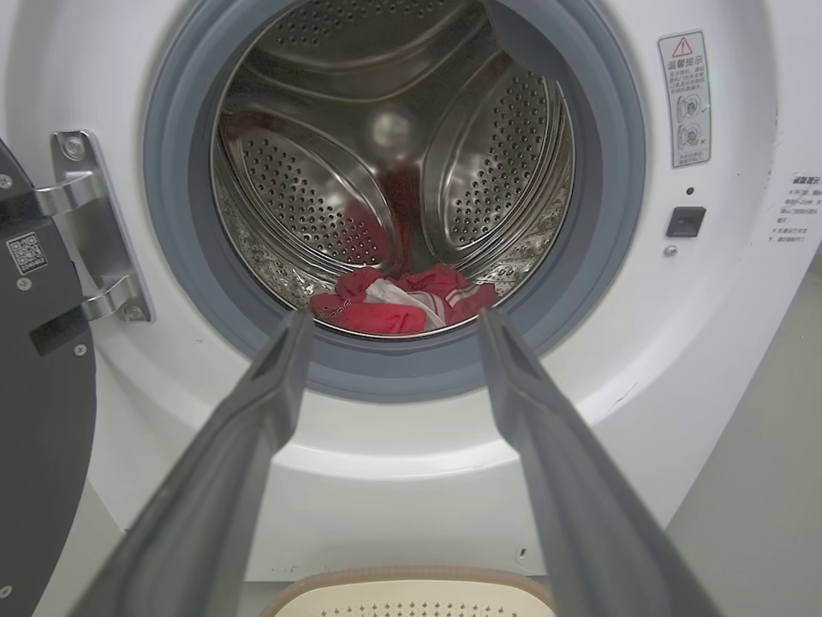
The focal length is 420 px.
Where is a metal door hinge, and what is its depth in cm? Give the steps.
Location: (76, 202)
Endpoints: (53, 134), (110, 314)
Span in pixels = sqrt((110 - 53)^2 + (314 - 134)^2) = 189 px
Real span ≈ 12.1 cm
Depth = focal length * real span / span in pixels = 420 * 12.1 / 189 = 26.9 cm
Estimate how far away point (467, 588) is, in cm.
40.5
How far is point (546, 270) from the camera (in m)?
0.371
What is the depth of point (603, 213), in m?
0.292
